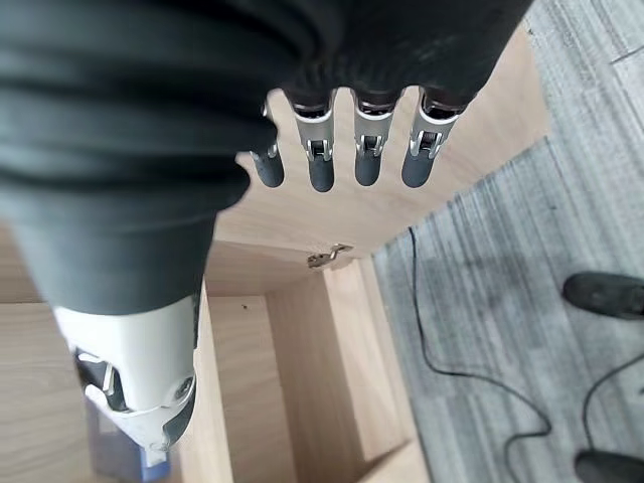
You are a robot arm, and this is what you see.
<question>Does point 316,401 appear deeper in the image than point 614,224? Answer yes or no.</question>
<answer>yes</answer>
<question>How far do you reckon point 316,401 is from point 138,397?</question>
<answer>roughly 75 centimeters</answer>
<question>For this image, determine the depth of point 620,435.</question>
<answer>roughly 49 centimeters</answer>
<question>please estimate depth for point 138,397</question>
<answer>roughly 9 centimeters</answer>
